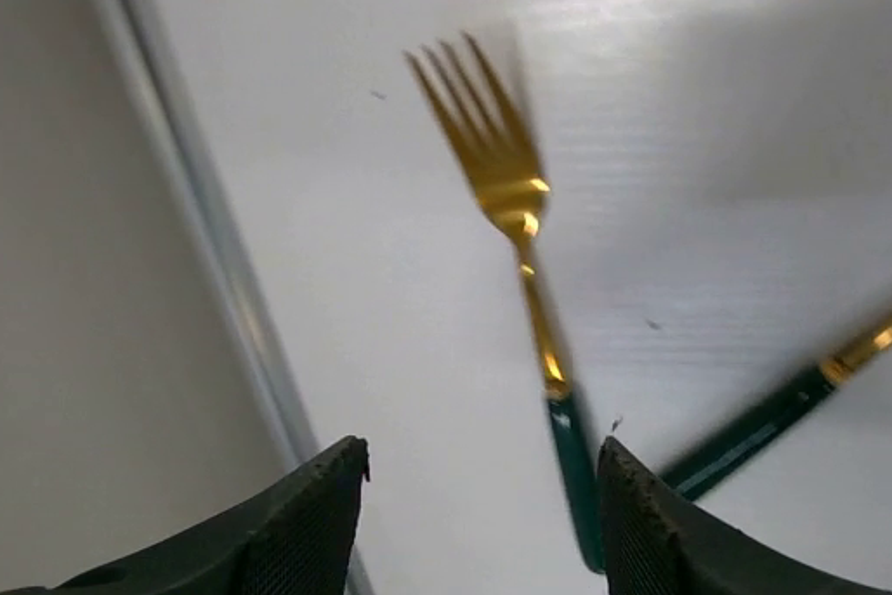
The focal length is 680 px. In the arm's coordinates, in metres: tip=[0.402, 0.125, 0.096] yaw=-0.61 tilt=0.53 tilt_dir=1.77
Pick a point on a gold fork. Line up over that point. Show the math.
Gold fork: pixel (490, 139)
Going straight down, the gripper lands at: (585, 308)
Error right in the image ≈ -0.029 m
Error up in the image ≈ 0.050 m
Image right, in the arm's axes = (cos(yaw), sin(yaw)) = (cos(-0.61), sin(-0.61)) = (0.820, -0.573)
Image up, in the arm's axes = (-sin(yaw), cos(yaw)) = (0.573, 0.820)
Move = error right × image right + error up × image up = -0.029 × (0.820, -0.573) + 0.050 × (0.573, 0.820) = (0.005, 0.058) m
Target = tip + move = (0.402, 0.125) + (0.005, 0.058) = (0.407, 0.183) m
Length of the move = √(0.005² + 0.058²) = 0.058 m
Lined up before moving (within 0.02 m)? 0.058 ≥ 0.02, so no
